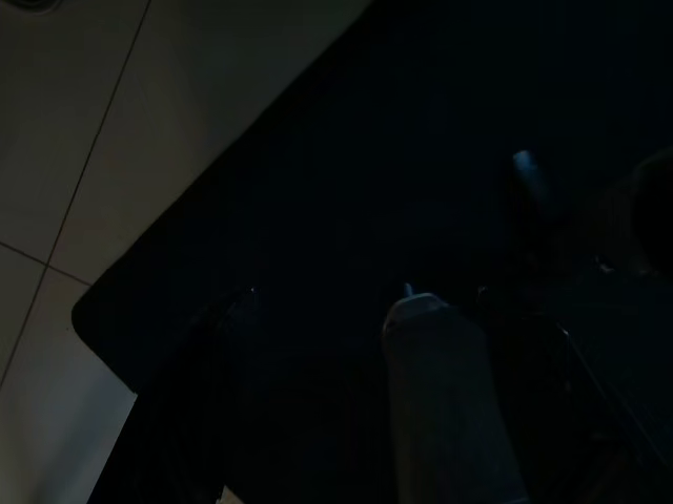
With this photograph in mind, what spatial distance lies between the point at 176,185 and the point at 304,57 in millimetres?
273

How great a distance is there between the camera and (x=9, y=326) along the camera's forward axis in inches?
27.46

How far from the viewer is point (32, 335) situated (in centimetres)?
70.3

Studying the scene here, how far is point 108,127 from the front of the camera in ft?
2.174

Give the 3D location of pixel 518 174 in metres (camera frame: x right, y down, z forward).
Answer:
(0.237, -0.109, 0.572)

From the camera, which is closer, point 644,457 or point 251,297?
point 644,457

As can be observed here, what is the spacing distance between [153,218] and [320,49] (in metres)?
0.361

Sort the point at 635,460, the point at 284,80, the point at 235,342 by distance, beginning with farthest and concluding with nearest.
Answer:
1. the point at 284,80
2. the point at 235,342
3. the point at 635,460

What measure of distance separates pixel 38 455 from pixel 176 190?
0.545 m

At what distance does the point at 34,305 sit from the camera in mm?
697

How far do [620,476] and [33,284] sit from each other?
84.1 centimetres

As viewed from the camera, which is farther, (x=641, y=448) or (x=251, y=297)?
(x=251, y=297)

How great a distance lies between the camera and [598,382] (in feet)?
0.225

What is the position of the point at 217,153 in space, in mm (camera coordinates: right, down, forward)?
(-191, -154, 639)

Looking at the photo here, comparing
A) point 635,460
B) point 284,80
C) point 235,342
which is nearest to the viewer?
point 635,460

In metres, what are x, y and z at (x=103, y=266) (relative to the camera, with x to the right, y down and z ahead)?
(-0.384, 0.017, 0.672)

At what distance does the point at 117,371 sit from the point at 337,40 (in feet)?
2.028

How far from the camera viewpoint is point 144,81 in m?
0.648

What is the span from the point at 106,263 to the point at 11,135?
269mm

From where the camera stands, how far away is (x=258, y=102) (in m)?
0.625

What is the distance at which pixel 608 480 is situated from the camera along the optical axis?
0.060 meters

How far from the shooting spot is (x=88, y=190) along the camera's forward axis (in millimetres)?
673

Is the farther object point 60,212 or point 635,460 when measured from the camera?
point 60,212
